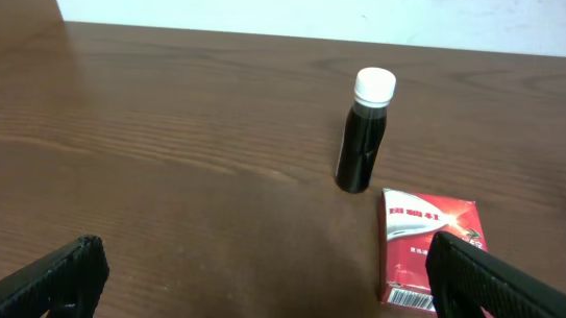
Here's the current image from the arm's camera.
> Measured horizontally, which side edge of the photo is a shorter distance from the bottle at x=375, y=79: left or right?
Right
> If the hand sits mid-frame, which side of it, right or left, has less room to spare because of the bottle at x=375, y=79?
Right
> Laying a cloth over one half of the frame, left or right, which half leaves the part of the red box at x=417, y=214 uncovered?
Left
